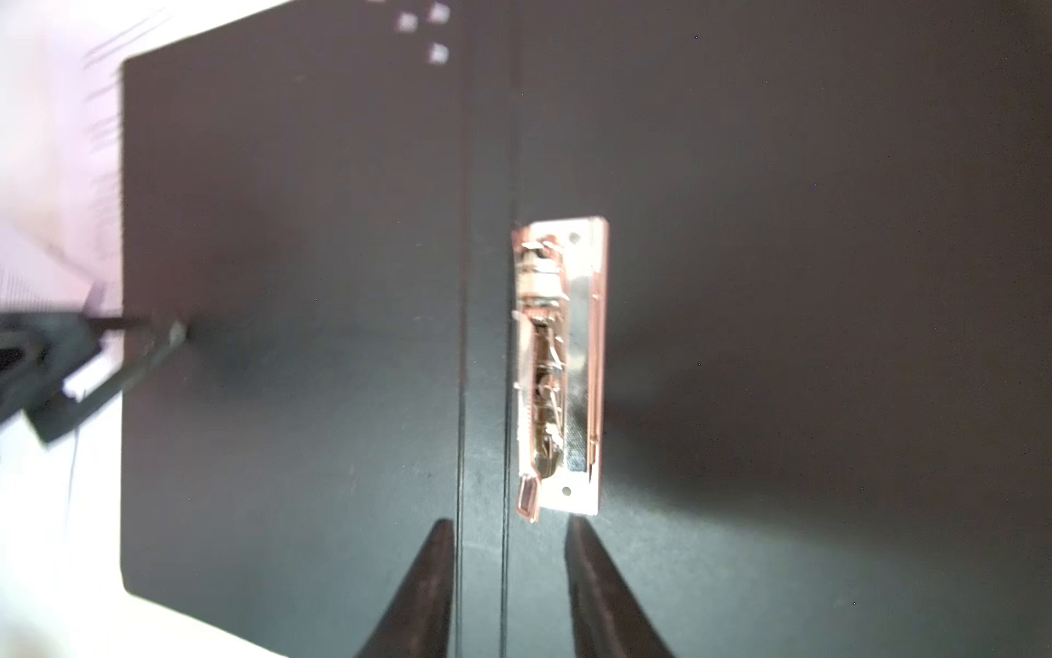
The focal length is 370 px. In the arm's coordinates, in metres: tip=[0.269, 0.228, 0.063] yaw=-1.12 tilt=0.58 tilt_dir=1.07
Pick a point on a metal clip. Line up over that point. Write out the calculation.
Metal clip: pixel (563, 365)
Spot straight below the gripper: (549, 467)
Error right in the image ≈ 0.006 m
Error up in the image ≈ 0.037 m
Image right, in the arm's axes = (cos(yaw), sin(yaw)) = (cos(-1.12), sin(-1.12)) = (0.436, -0.900)
Image up, in the arm's axes = (-sin(yaw), cos(yaw)) = (0.900, 0.436)
Move = error right × image right + error up × image up = 0.006 × (0.436, -0.900) + 0.037 × (0.900, 0.436) = (0.036, 0.011) m
Goal = tip + move = (0.269, 0.228) + (0.036, 0.011) = (0.305, 0.239) m
Length of the move = √(0.036² + 0.011²) = 0.038 m
Lined up before moving (within 0.02 m)? 0.038 ≥ 0.02, so no
